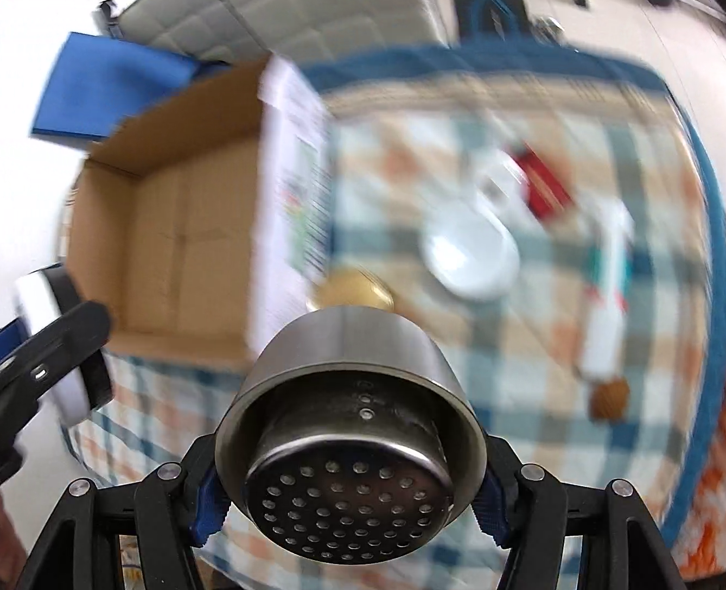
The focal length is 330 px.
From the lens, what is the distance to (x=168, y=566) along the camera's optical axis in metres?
0.037

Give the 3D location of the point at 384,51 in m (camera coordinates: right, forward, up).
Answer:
(0.025, 0.273, 0.248)

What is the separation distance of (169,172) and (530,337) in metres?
0.454

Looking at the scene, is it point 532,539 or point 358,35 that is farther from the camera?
point 358,35

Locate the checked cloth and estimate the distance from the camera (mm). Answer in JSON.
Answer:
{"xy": [543, 383], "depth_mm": 222}

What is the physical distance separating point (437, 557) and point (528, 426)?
150 mm

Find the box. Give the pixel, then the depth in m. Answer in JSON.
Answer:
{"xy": [174, 252], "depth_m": 0.351}

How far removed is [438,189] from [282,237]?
13.0 centimetres

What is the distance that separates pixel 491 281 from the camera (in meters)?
0.241

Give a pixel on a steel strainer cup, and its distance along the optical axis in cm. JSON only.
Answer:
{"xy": [348, 437], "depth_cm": 6.0}

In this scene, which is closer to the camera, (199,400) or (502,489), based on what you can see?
(502,489)

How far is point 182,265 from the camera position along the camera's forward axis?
0.345m

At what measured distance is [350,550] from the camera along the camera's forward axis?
0.072 meters

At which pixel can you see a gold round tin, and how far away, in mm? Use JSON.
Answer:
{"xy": [358, 287], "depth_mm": 265}

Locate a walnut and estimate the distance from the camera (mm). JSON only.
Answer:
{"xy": [609, 398], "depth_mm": 200}

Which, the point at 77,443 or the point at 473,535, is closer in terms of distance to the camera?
the point at 473,535

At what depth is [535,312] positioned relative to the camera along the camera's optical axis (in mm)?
229

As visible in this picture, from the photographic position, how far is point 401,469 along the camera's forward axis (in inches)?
2.43

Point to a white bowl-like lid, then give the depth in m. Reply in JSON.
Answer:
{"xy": [472, 252], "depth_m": 0.247}

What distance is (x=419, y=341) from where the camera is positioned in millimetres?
87

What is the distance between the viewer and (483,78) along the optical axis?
0.241m

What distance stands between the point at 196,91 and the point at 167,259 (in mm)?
202

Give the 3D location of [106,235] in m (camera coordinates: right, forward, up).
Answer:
(-0.362, 0.366, 0.092)
